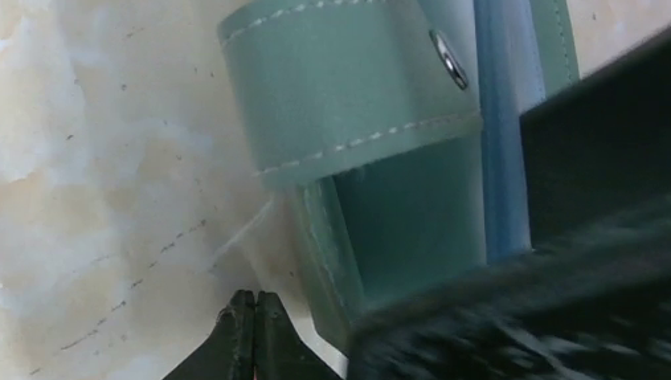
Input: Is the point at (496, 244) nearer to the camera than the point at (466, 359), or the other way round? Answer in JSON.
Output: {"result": "point at (466, 359)"}
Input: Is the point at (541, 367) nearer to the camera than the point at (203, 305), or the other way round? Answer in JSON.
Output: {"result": "point at (541, 367)"}
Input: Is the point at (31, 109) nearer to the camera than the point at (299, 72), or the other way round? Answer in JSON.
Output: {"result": "point at (299, 72)"}
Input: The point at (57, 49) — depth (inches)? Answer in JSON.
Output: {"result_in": 5.3}
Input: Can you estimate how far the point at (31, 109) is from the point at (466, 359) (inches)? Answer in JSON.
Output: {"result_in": 4.7}
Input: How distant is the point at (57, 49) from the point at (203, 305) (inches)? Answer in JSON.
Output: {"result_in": 2.9}
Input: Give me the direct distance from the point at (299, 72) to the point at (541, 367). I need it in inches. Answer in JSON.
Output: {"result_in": 1.7}
